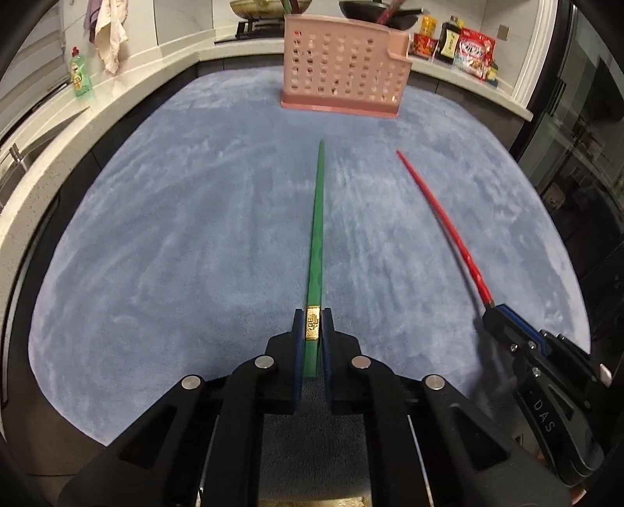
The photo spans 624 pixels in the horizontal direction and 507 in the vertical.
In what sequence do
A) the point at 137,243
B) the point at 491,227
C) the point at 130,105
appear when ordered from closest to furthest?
the point at 137,243, the point at 491,227, the point at 130,105

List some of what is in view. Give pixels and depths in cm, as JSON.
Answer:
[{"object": "green chopstick", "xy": [316, 241], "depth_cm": 17.5}, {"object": "pink perforated utensil basket", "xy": [344, 74], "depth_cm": 26.1}, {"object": "red chopstick", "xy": [450, 227], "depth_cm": 19.6}]

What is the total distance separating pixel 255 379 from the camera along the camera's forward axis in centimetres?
6.8

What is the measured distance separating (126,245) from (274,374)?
6.98 inches

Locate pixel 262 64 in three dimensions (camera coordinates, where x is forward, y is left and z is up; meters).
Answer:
(0.556, 0.154, 0.579)

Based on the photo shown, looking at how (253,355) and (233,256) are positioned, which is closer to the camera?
(253,355)

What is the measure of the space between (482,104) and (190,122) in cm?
98.2

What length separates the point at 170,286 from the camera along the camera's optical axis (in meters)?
0.15

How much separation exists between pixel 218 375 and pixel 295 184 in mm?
165

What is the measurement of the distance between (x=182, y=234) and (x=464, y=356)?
0.765 feet

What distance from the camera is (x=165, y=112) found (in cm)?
30.0

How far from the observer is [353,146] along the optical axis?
25.5 cm

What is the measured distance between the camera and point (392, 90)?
0.28 metres

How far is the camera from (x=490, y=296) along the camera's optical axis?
0.490 ft

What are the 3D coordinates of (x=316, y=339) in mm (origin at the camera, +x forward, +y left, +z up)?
(125, -2, -47)

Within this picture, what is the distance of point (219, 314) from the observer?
14.2cm

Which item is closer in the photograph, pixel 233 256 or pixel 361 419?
pixel 361 419

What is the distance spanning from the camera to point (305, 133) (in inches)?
10.29
